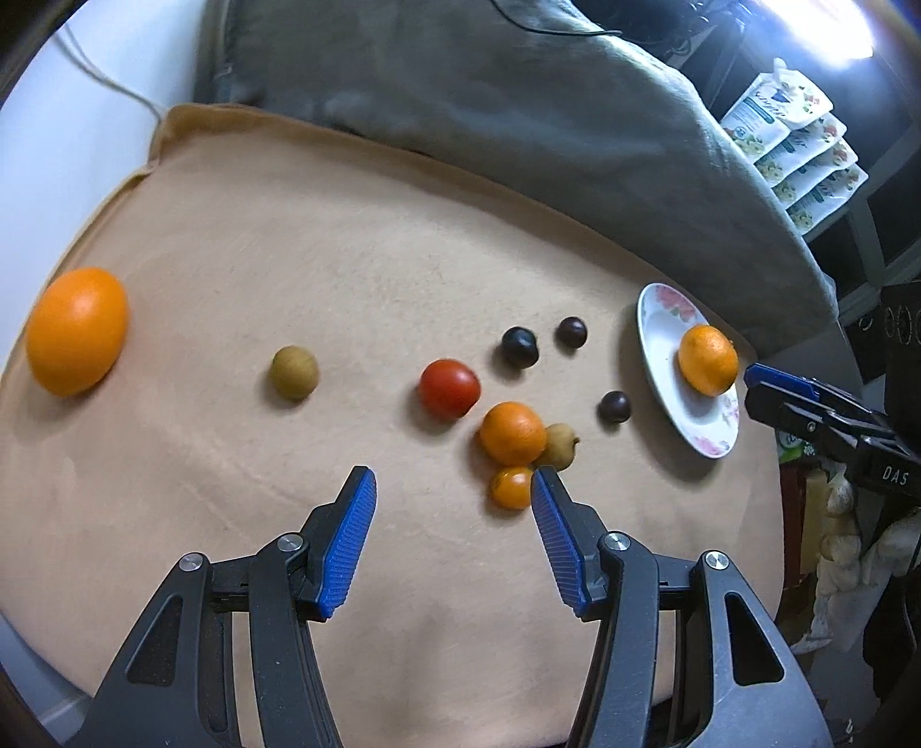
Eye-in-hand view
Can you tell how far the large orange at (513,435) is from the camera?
18 cm.

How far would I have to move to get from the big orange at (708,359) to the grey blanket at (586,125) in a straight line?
23 cm.

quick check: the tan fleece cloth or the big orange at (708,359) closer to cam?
The tan fleece cloth.

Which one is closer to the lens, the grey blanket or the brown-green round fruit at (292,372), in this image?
The brown-green round fruit.

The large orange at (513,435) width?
4 cm.

